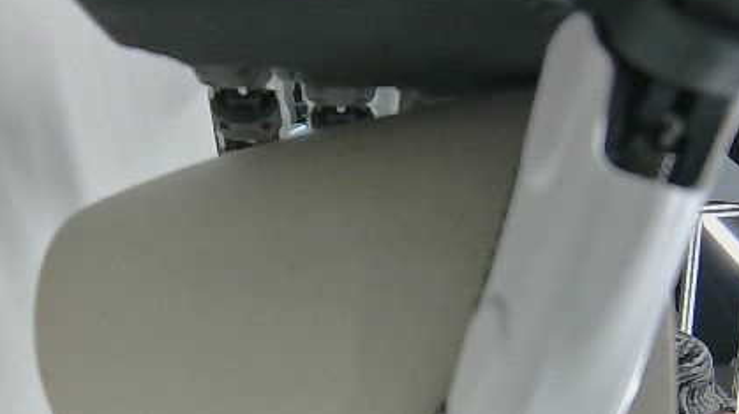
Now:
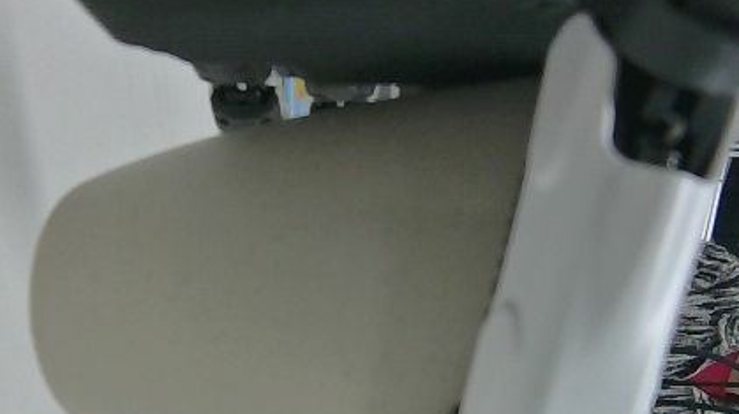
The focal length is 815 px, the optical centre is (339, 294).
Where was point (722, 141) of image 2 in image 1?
on the gripper
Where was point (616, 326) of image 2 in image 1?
moved
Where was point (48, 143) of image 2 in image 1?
out of view
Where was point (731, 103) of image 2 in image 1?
on the gripper
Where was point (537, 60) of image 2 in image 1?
on the gripper
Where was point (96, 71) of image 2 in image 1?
out of view
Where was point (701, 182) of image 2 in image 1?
on the gripper
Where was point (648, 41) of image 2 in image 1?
on the gripper
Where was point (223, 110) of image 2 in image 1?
on the gripper
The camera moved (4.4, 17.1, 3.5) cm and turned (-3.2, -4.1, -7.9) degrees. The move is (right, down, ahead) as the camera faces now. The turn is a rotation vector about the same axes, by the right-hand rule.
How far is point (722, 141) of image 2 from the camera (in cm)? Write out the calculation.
Match in image 1: it moves with the camera, so can't triangulate
Depth ≈ 7.5 cm
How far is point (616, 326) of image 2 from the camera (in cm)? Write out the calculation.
Match in image 1: it moved, so can't triangulate
Depth ≈ 8.0 cm
